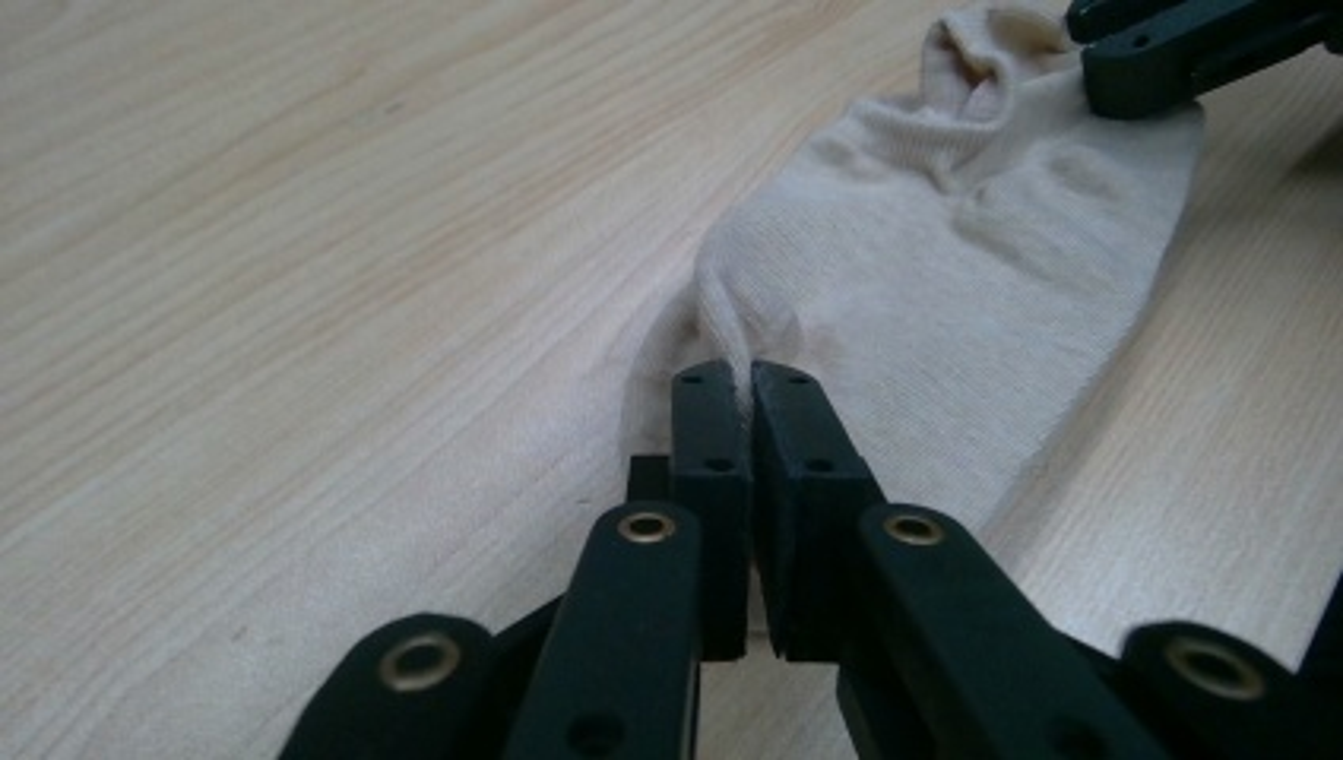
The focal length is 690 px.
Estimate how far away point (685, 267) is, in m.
0.17
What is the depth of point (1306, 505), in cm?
14.5
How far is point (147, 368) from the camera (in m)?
0.15
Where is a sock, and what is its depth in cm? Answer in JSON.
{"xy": [935, 264], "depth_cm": 15.4}
